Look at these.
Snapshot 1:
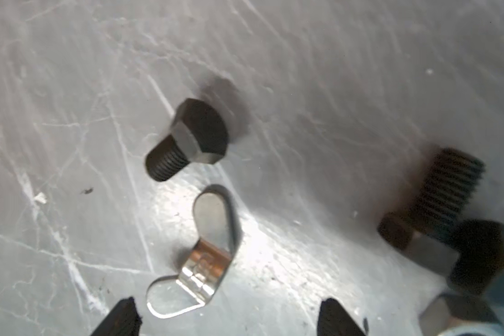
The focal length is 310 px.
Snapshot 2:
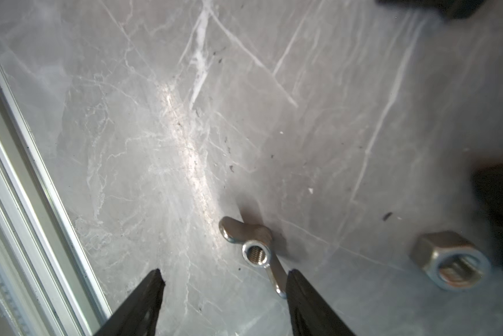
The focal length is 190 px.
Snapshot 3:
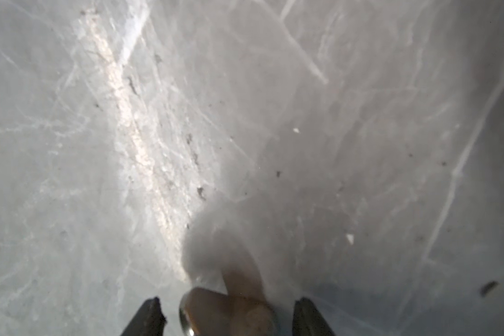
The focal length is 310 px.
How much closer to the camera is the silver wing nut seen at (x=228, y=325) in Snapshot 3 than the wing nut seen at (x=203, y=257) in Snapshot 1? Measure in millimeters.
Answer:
27 millimetres.
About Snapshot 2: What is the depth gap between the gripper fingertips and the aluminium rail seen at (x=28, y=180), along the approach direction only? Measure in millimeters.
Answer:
104 millimetres.
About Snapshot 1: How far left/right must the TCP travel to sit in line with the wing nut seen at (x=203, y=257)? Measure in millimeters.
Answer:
Left: 8 millimetres.
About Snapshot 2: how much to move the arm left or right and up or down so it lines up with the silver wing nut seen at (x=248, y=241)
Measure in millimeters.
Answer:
Right: 15 millimetres, then up: 1 millimetre.
